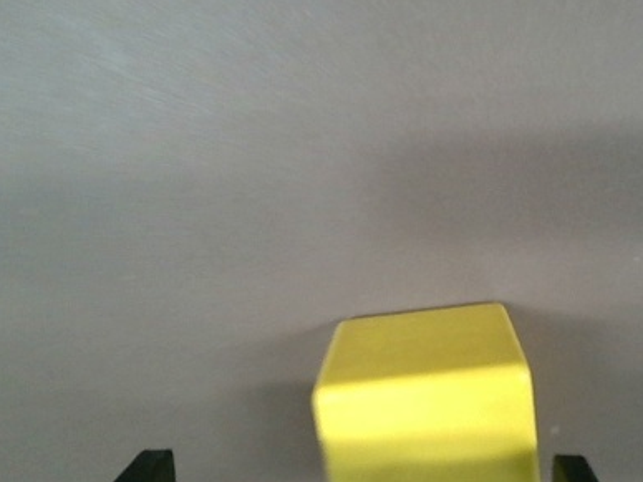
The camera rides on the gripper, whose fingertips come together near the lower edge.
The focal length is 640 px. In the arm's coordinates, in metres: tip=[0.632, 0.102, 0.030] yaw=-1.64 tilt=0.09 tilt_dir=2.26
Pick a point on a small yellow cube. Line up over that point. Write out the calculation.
Small yellow cube: at (428, 454)
Where the gripper would land: (369, 471)
Offset right in the image ~ 0.015 m
Offset up in the image ~ 0.011 m
Image right, in the arm's axes = (cos(yaw), sin(yaw)) = (cos(-1.64), sin(-1.64)) = (-0.069, -0.998)
Image up, in the arm's axes = (-sin(yaw), cos(yaw)) = (0.998, -0.069)
Move = offset right * image right + offset up * image up = 0.015 * (-0.069, -0.998) + 0.011 * (0.998, -0.069) = (0.010, -0.016) m
Goal = tip + move = (0.632, 0.102) + (0.010, -0.016) = (0.642, 0.086) m
Distance to move = sqrt(0.010**2 + (-0.016)**2) = 0.019 m
Lined up before moving (within 0.02 m)? 0.019 < 0.02, so yes
